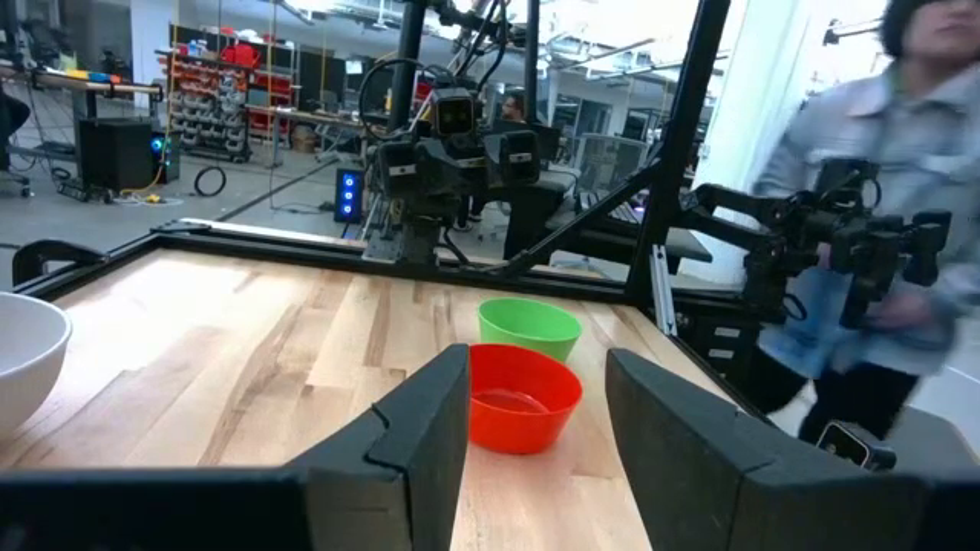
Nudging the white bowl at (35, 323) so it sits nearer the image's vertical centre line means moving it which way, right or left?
right
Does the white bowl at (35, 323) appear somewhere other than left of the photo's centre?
no
